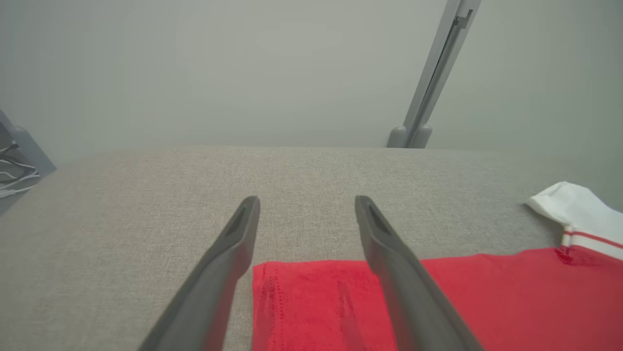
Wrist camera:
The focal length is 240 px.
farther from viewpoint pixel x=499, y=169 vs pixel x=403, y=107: Pixel x=403, y=107.
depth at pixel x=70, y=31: 0.398 m.
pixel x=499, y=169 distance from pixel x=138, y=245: 0.397 m.
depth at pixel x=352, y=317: 0.151 m.
